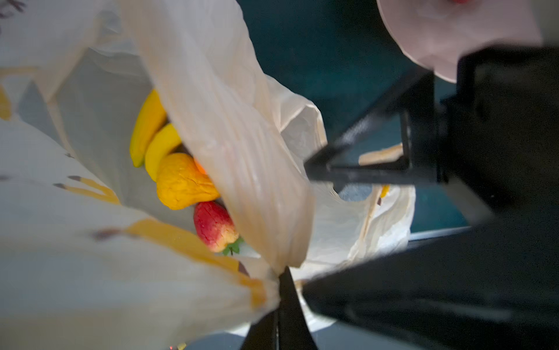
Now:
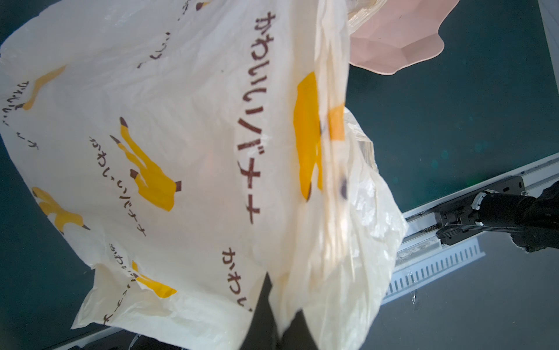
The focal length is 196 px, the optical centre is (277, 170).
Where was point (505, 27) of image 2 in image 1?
out of view
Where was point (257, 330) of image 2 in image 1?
on the gripper
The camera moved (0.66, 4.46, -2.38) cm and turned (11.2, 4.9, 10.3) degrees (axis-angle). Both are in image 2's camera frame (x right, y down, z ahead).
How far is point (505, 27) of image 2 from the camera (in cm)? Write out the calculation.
Same point in image 1: out of view, so can't triangulate
Depth ≈ 37.7 cm
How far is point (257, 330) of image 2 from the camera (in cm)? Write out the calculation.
Same point in image 1: it moves with the camera, so can't triangulate
Depth ≈ 6.1 cm
